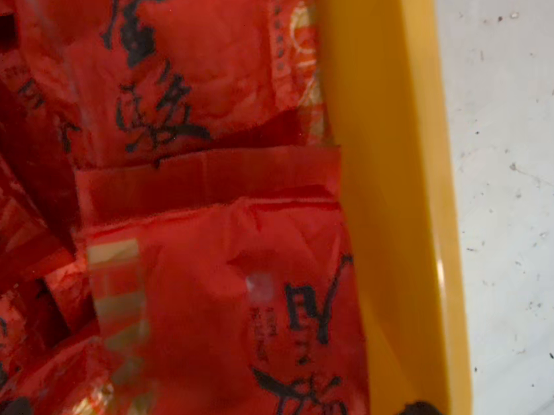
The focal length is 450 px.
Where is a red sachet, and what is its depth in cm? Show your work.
Position in the image: (224, 283)
Edge pixels: (118, 389), (364, 353)
Span in pixels = sqrt((364 - 118)**2 + (389 - 353)**2) = 249 px
Actual span ~ 5.1 cm
Depth = focal length * actual span / span in pixels = 450 * 5.1 / 249 = 9.2 cm
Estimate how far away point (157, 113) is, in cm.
8.4
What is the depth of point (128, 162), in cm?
8.8
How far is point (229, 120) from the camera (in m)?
0.089
